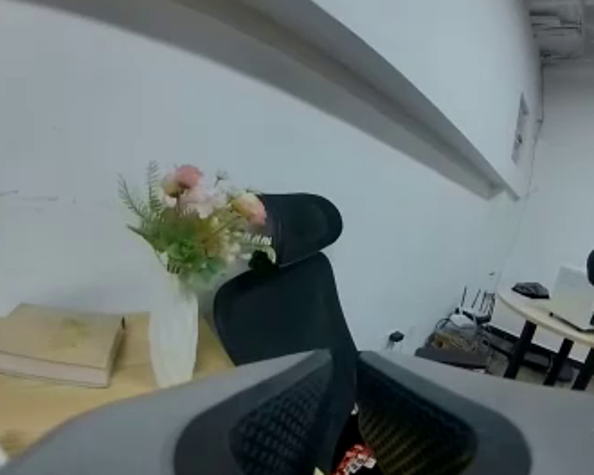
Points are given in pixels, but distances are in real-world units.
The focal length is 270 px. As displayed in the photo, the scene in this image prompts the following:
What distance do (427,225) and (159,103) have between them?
1264mm

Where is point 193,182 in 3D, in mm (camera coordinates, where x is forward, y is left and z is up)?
(355, 139, 71)

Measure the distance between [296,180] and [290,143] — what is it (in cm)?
10.8

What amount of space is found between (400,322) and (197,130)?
1347mm

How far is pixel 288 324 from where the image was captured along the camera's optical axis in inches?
24.12

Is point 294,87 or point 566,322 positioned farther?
point 566,322

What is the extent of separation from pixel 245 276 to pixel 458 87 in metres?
1.055

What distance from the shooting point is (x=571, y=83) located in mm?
1654

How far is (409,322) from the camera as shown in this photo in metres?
1.474

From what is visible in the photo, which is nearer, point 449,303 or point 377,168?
point 377,168

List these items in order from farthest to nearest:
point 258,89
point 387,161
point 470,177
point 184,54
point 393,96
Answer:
point 470,177 → point 387,161 → point 393,96 → point 258,89 → point 184,54

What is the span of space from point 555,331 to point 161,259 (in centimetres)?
143.3

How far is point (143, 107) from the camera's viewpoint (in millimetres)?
502

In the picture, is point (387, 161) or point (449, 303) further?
point (449, 303)

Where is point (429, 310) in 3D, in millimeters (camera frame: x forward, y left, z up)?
(1625, -855, -496)

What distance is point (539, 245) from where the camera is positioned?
2.010m

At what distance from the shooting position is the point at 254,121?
2.130 feet

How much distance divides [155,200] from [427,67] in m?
0.885

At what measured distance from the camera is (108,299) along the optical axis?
565 mm

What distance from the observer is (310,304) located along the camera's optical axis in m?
0.718

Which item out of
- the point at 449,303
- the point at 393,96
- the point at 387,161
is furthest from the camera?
the point at 449,303

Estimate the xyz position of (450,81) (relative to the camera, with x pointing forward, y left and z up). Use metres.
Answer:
(0.833, -0.570, 0.600)

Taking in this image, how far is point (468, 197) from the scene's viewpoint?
61.49 inches
